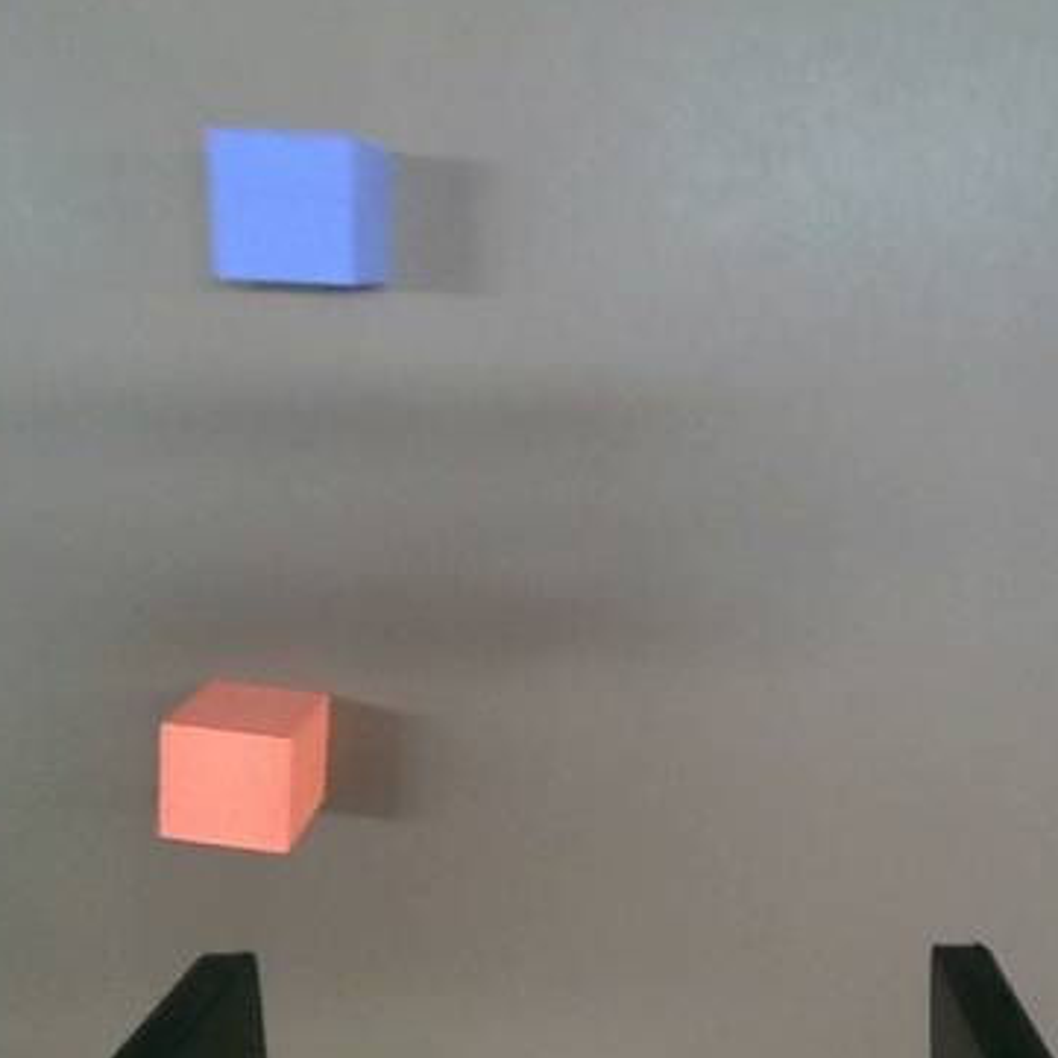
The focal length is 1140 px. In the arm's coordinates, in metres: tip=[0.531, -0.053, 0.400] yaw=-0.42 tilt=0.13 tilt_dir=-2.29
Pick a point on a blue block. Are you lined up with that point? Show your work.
Blue block: at (297, 197)
Where the gripper would land: (672, 483)
Error right in the image ≈ -0.152 m
Error up in the image ≈ 0.132 m
Image right, in the arm's axes = (cos(yaw), sin(yaw)) = (cos(-0.42), sin(-0.42)) = (0.913, -0.408)
Image up, in the arm's axes = (-sin(yaw), cos(yaw)) = (0.408, 0.913)
Move = error right · image right + error up · image up = -0.152 · (0.913, -0.408) + 0.132 · (0.408, 0.913) = (-0.085, 0.183) m
Target = tip + move = (0.531, -0.053) + (-0.085, 0.183) = (0.446, 0.130) m
Distance to move = √((-0.085)² + 0.183²) = 0.202 m
Lined up (within 0.02 m)? 0.202 ≥ 0.02, so no
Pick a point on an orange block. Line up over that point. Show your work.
Orange block: at (244, 748)
Where the gripper would land: (672, 483)
Error right in the image ≈ -0.201 m
Error up in the image ≈ -0.115 m
Image right, in the arm's axes = (cos(yaw), sin(yaw)) = (cos(-0.42), sin(-0.42)) = (0.913, -0.408)
Image up, in the arm's axes = (-sin(yaw), cos(yaw)) = (0.408, 0.913)
Move = error right · image right + error up · image up = -0.201 · (0.913, -0.408) + (-0.115) · (0.408, 0.913) = (-0.230, -0.023) m
Target = tip + move = (0.531, -0.053) + (-0.230, -0.023) = (0.301, -0.076) m
Distance to move = √((-0.230)² + (-0.023)²) = 0.231 m
Lined up before the move (within 0.02 m)? 0.231 ≥ 0.02, so no
